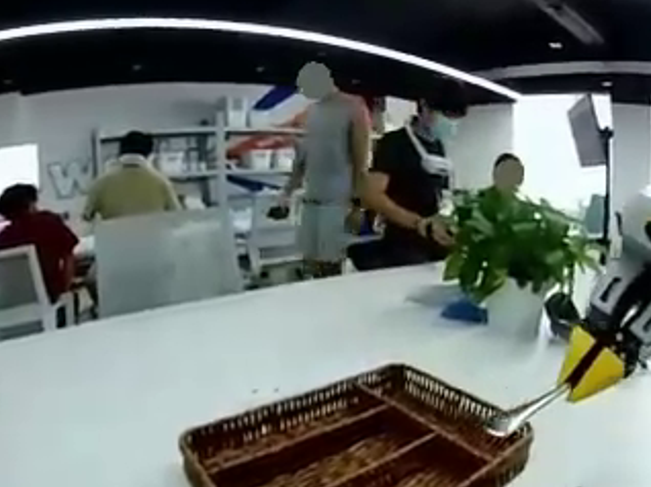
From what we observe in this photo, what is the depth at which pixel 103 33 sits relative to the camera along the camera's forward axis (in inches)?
125.48

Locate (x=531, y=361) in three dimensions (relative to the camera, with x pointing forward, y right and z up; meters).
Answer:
(0.741, 0.397, -0.209)

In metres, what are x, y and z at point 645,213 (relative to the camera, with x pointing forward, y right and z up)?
(0.252, 0.230, 0.034)

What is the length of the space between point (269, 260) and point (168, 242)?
5.195 ft

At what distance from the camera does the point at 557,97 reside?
179.36 inches

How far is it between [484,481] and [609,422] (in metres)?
0.307

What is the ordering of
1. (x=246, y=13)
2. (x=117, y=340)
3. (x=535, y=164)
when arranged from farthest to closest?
(x=535, y=164) > (x=246, y=13) > (x=117, y=340)

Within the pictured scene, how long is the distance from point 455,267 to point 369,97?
4956mm

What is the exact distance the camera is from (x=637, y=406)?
54.7 cm

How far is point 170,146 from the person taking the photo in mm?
4233

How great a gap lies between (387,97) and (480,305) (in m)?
5.033

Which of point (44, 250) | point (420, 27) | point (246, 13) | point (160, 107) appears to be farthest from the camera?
point (160, 107)

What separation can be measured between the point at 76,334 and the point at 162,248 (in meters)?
0.441

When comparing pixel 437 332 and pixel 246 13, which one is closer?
pixel 437 332

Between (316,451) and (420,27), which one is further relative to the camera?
(420,27)

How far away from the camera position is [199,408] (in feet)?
1.932

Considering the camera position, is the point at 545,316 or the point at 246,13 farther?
the point at 246,13

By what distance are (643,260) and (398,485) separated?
33.2 cm

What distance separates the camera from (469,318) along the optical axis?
0.976 meters

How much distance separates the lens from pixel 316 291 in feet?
4.038

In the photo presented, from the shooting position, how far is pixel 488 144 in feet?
18.024

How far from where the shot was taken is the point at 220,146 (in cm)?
446.6

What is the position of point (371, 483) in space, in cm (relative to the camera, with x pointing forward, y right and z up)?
(38.9, 5.0, -24.1)
